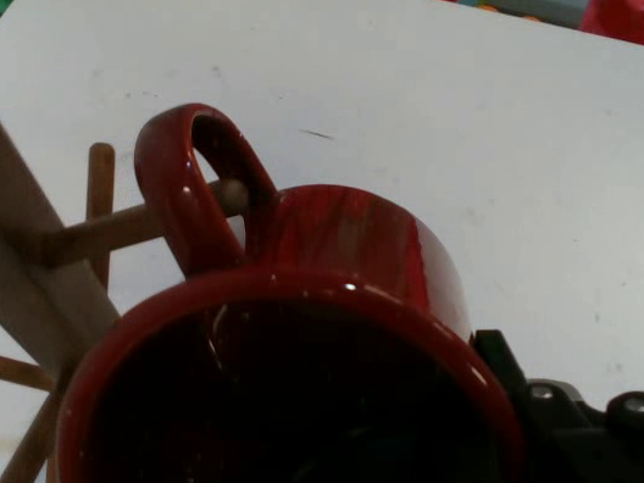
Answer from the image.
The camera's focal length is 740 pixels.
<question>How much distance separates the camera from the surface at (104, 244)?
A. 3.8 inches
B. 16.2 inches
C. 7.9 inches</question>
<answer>C</answer>
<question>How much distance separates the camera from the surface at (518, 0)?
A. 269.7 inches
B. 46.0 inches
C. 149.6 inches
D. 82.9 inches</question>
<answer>B</answer>
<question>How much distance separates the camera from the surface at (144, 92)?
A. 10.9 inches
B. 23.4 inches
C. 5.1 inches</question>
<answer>B</answer>
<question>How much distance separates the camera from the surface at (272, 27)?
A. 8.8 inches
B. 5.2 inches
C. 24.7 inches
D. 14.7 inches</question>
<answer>C</answer>
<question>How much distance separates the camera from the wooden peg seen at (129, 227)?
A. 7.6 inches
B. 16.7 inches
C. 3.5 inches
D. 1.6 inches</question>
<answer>A</answer>
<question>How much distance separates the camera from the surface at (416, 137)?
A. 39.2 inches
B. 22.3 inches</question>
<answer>B</answer>
